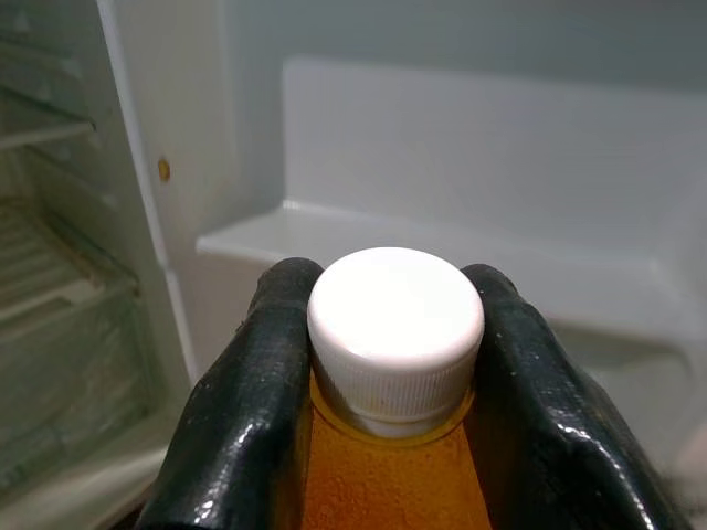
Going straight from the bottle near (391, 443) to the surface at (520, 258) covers 224 mm.
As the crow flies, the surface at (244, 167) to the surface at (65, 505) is 474 mm.
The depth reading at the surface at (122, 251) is 494 mm.
